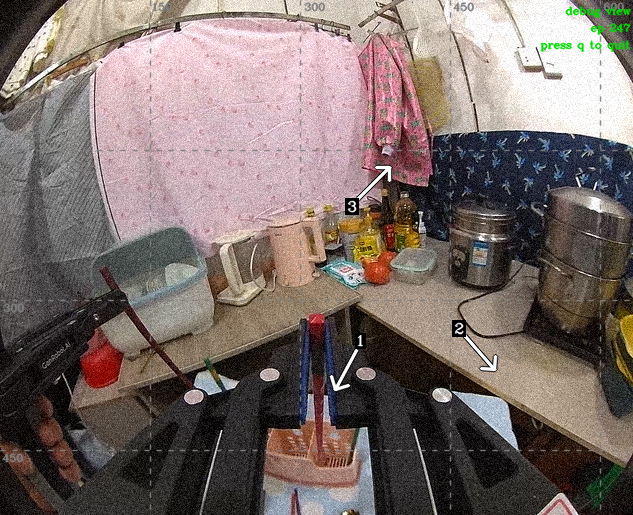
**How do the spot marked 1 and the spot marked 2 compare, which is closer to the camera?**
The spot marked 1

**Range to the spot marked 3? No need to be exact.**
Around 102 centimetres

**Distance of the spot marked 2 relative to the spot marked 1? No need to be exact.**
Around 54 centimetres

